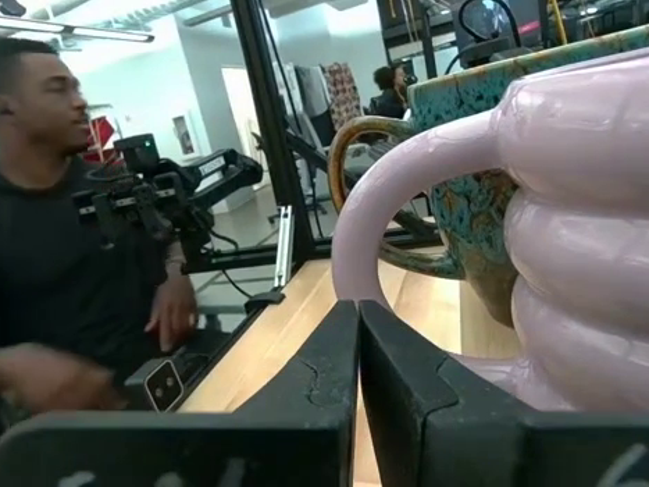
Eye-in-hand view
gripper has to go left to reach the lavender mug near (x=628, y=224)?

No.

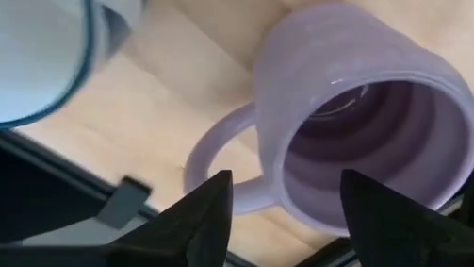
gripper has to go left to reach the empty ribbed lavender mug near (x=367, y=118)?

No.

